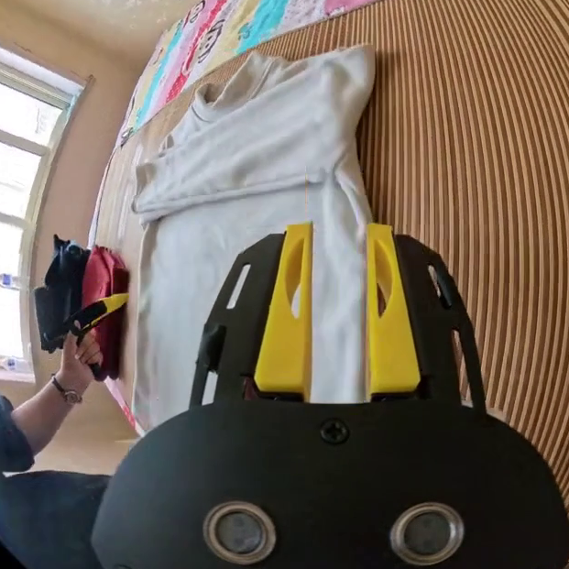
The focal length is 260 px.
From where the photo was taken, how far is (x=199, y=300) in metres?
0.45

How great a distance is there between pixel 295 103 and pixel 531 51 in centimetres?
36.1

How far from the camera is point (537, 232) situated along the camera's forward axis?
17.3cm

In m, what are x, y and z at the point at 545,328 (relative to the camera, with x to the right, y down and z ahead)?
(0.245, 0.058, 0.168)

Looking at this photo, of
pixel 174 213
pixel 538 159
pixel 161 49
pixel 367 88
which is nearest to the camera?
pixel 538 159

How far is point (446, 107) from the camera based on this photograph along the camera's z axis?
22.6cm

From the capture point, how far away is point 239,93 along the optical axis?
1.352 ft

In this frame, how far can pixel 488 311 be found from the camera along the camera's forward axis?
206 millimetres

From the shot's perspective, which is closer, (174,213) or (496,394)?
(496,394)

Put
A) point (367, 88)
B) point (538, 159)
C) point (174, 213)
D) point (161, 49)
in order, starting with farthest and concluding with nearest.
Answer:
1. point (161, 49)
2. point (174, 213)
3. point (367, 88)
4. point (538, 159)

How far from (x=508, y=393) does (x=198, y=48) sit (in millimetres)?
1338

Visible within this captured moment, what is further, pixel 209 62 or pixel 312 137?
pixel 209 62

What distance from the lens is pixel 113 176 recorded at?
1143mm

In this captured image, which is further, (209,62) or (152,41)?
(152,41)

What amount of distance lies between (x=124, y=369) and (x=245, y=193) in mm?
765

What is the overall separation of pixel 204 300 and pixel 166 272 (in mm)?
170

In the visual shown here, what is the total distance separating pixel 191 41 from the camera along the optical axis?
0.83 m

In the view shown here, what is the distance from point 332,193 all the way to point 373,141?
98mm

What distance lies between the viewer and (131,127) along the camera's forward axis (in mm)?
1105

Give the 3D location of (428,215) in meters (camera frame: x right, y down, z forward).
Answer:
(0.158, -0.072, 0.248)

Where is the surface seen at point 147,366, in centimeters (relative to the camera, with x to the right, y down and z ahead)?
(-33.1, 20.4, 58.3)

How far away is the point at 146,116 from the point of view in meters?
0.97

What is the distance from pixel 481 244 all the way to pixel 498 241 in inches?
0.76
